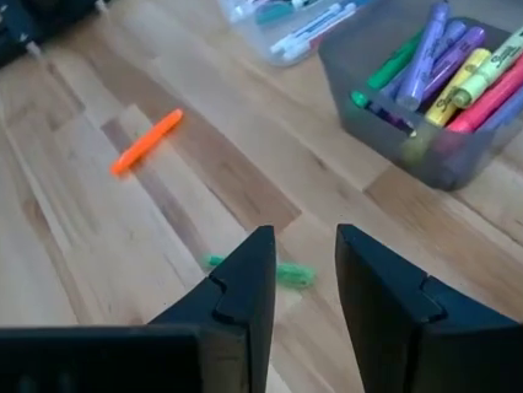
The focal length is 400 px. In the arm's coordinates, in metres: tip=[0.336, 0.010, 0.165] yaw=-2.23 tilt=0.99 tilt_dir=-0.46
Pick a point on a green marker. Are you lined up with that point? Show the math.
Green marker: pixel (296, 275)
Going straight down, the gripper lands at: (368, 355)
Gap right in the picture ~ -0.043 m
Gap up in the picture ~ 0.054 m
Picture right, in the arm's axes = (cos(yaw), sin(yaw)) = (cos(-2.23), sin(-2.23)) = (-0.612, -0.790)
Picture up, in the arm's axes = (-sin(yaw), cos(yaw)) = (0.790, -0.612)
Move = gap right * picture right + gap up * picture up = -0.043 * (-0.612, -0.790) + 0.054 * (0.790, -0.612) = (0.069, 0.001) m
Target = tip + move = (0.336, 0.010) + (0.069, 0.001) = (0.405, 0.011) m
Distance to move = sqrt(0.069**2 + 0.001**2) = 0.069 m
Lined up (within 0.02 m)? 0.069 >= 0.02, so no
